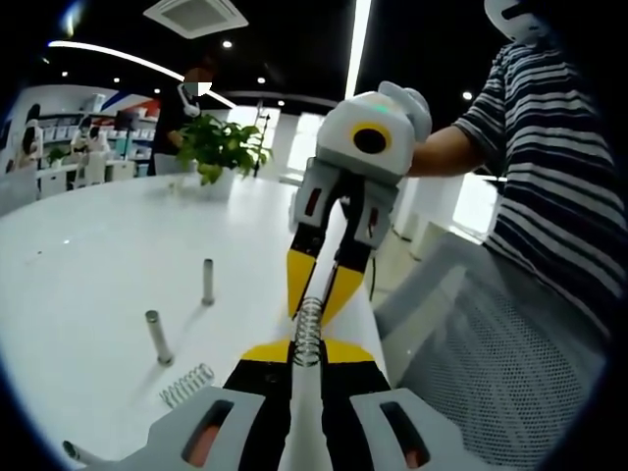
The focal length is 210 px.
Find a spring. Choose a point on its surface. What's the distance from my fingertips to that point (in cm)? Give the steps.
Where the fingertips would meet: pixel (316, 341), depth ≈ 11.6 cm
Spring: pixel (310, 313), depth ≈ 13.7 cm
Ahead = object depth − fingertip depth = 13.7 − 11.6 = 2.1 cm
Right of the fingertips ≈ -0.3 cm
Down from the fingertips ≈ -1.1 cm
Straight-line distance = √(ahead² + right² + down²) = √(2.1² + (-0.3)² + (-1.1)²) = 2.4 cm
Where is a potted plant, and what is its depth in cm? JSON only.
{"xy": [223, 147], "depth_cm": 62.5}
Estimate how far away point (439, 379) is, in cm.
16.6
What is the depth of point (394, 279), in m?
2.31
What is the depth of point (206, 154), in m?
0.62
